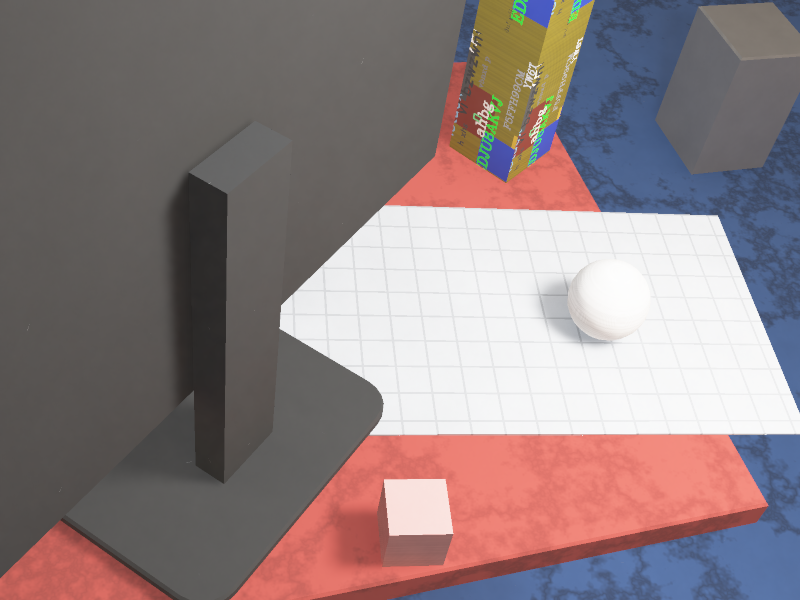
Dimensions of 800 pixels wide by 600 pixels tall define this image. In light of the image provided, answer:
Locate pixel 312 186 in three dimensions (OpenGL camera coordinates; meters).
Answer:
(-0.056, 0.073, -0.689)

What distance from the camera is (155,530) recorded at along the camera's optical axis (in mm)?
706

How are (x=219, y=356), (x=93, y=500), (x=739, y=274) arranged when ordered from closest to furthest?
(x=219, y=356) < (x=93, y=500) < (x=739, y=274)

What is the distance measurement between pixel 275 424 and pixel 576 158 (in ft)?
5.378

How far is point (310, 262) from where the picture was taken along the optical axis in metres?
0.749

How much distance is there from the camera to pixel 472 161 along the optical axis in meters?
1.018

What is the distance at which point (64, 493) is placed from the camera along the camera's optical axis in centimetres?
60.0

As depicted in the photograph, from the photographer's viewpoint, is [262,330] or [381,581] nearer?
[262,330]

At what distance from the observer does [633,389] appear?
2.797 feet

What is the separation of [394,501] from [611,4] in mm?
2274

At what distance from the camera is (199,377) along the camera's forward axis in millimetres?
665

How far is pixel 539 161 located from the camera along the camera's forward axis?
3.385 ft

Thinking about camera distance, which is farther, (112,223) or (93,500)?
(93,500)

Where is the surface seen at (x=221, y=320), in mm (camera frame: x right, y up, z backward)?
(-102, -12, -612)

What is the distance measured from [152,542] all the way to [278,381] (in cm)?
15.7

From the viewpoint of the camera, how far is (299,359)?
81.7 cm

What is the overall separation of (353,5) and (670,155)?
1.841m
